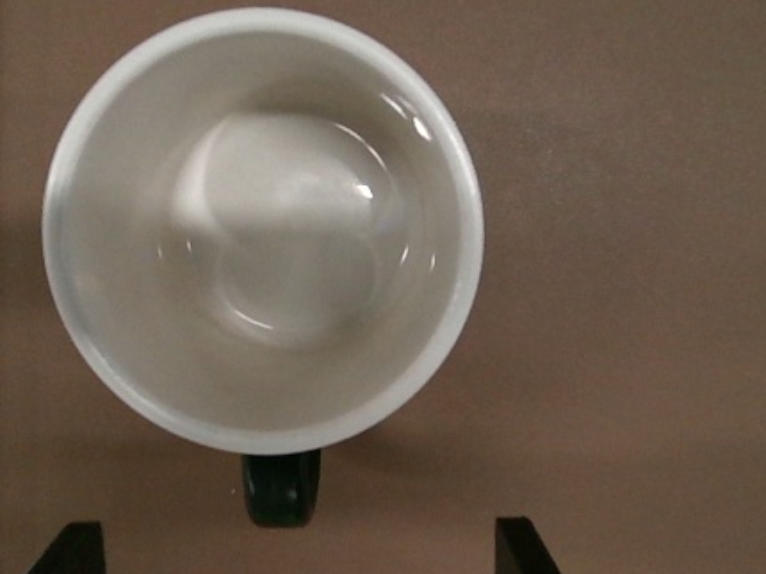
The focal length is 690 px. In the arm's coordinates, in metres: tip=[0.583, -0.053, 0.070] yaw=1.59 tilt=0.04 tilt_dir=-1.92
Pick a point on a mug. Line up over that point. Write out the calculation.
Mug: at (260, 225)
Going straight down, the gripper lands at: (309, 488)
Offset right in the image ≈ -0.019 m
Offset up in the image ≈ 0.071 m
Image right, in the arm's axes = (cos(yaw), sin(yaw)) = (cos(1.59), sin(1.59)) = (-0.019, 1.000)
Image up, in the arm's axes = (-sin(yaw), cos(yaw)) = (-1.000, -0.019)
Move = offset right · image right + offset up · image up = -0.019 · (-0.019, 1.000) + 0.071 · (-1.000, -0.019) = (-0.071, -0.020) m
Target = tip + move = (0.583, -0.053) + (-0.071, -0.020) = (0.512, -0.073) m
Length of the move = √((-0.071)² + (-0.020)²) = 0.074 m
Lined up before moving (within 0.02 m)? 0.074 ≥ 0.02, so no
